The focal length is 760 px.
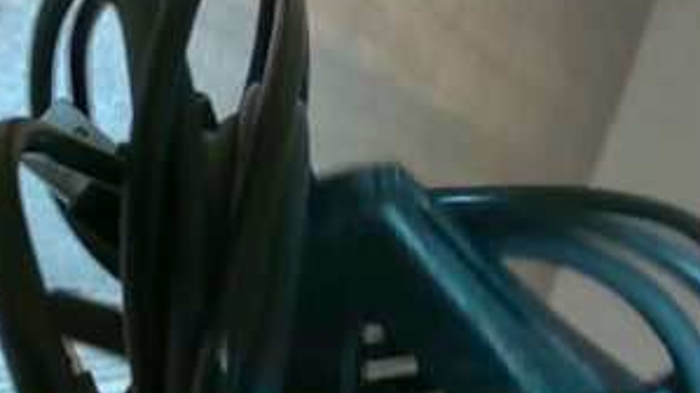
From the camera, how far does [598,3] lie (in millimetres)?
694

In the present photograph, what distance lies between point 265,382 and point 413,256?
2.2cm

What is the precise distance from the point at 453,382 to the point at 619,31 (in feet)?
2.48

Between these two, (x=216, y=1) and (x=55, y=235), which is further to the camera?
(x=216, y=1)

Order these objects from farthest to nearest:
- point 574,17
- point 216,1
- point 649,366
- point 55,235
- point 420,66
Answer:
point 649,366 → point 574,17 → point 420,66 → point 216,1 → point 55,235

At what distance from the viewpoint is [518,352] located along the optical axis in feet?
0.29

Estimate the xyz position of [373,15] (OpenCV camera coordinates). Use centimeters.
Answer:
(1.1, -9.3, 39.2)

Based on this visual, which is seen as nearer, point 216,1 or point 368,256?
point 368,256

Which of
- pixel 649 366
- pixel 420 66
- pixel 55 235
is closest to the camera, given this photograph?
pixel 55 235

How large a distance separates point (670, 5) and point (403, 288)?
86.1cm

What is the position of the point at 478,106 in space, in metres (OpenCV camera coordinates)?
(0.086, -0.063, 0.548)

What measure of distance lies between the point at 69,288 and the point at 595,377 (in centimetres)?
21.2

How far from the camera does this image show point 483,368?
0.09m

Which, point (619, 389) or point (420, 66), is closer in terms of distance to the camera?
point (619, 389)

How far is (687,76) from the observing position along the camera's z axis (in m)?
0.84

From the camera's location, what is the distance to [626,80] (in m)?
0.86

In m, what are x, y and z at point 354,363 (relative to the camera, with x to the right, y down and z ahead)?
(0.000, 0.019, 0.091)

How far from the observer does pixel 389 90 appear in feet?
1.42

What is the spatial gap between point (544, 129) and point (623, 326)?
269mm

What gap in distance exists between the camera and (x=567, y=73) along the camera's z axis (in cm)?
69.0

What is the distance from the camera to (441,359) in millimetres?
88

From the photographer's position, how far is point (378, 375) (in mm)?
92

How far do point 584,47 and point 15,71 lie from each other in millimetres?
579
